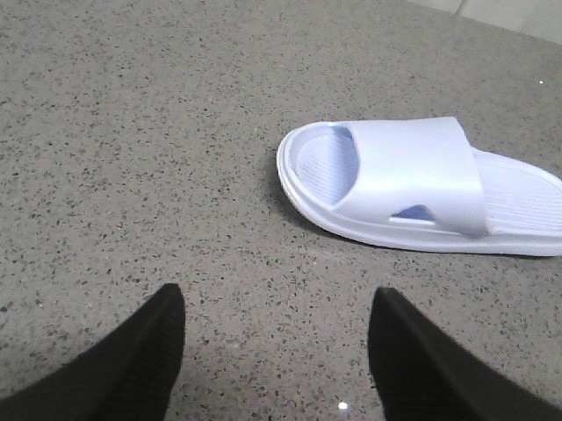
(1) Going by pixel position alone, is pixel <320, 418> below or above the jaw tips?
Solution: below
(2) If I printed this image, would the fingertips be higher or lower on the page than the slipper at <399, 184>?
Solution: lower
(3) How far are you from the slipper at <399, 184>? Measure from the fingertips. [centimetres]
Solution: 17.4 cm
